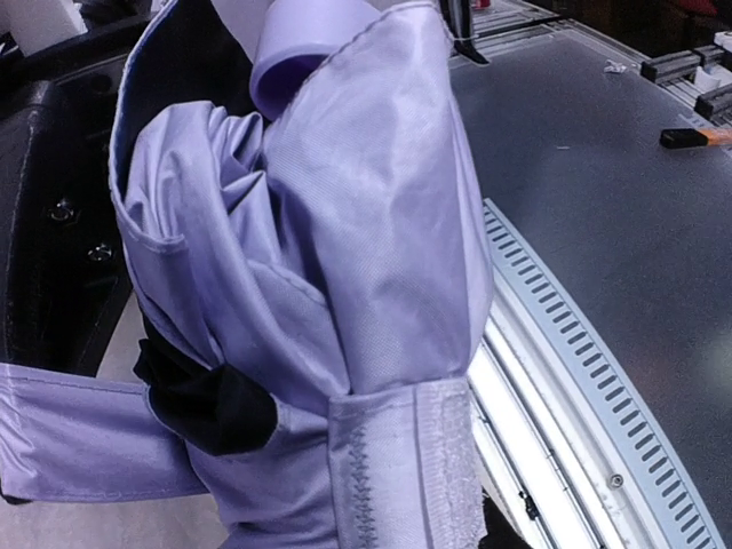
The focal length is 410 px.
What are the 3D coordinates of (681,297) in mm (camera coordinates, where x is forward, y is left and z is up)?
(280, -276, -20)

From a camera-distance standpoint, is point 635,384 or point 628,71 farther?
point 628,71

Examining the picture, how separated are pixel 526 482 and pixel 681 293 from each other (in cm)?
21.4

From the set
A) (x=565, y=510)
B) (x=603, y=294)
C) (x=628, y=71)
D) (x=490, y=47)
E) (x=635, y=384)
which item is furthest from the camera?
(x=490, y=47)

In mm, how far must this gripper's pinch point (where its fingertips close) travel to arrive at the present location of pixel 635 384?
259

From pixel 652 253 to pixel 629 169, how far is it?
0.118 m

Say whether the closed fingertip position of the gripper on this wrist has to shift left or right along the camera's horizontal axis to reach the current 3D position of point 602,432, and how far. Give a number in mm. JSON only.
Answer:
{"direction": "right", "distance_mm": 167}

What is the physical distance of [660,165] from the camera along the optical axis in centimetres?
36.9

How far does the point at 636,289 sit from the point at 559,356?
9.9 cm

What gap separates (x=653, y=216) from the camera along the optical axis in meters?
0.333

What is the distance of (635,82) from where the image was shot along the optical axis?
0.469 m

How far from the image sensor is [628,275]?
306 mm

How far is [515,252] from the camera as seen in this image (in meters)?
0.346

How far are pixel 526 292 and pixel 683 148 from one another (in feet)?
1.040

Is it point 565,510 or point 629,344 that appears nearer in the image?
point 565,510

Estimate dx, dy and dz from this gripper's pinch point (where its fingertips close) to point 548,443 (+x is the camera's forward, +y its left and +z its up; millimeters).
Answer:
(155, -127, -68)

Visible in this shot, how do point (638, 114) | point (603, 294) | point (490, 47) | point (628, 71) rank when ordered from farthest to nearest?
1. point (490, 47)
2. point (628, 71)
3. point (638, 114)
4. point (603, 294)

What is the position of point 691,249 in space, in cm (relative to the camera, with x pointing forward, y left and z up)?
(30.3, -31.4, 2.5)

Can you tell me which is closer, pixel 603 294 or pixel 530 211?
pixel 603 294

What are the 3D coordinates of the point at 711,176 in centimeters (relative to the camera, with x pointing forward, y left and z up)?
(34.5, -40.7, 11.6)

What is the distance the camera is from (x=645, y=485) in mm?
209

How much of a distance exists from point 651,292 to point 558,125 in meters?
0.249

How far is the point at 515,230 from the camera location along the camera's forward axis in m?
0.360

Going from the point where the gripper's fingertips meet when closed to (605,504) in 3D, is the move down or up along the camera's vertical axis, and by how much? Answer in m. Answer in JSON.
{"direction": "down", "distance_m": 0.106}

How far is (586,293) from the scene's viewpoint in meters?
0.307

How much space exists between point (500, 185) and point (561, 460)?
0.272 meters

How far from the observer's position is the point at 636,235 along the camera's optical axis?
32.6 cm
